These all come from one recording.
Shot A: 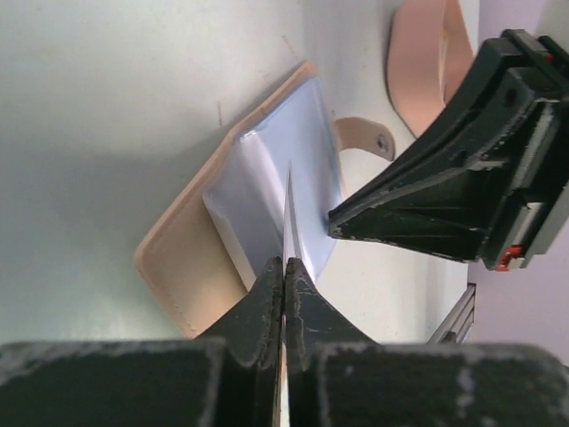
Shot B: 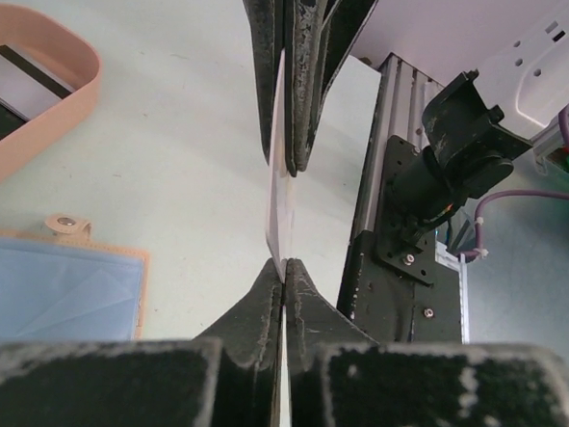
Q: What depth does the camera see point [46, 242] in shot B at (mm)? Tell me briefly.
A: Estimated at 272 millimetres.
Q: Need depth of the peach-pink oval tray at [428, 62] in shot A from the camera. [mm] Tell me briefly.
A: I'd estimate 301 millimetres.
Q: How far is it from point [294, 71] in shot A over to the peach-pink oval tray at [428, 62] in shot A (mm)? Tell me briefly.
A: 135 millimetres
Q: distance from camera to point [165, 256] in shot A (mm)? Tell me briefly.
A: 152 millimetres.
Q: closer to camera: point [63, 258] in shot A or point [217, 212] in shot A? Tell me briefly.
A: Point [63, 258] in shot A, it seems.
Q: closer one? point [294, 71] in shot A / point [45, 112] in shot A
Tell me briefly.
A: Point [45, 112] in shot A sits closer.
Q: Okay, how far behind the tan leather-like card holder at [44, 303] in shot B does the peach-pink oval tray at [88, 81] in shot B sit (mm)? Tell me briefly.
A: Something like 89 millimetres.
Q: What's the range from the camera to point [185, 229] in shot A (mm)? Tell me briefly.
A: It's about 158 millimetres away.
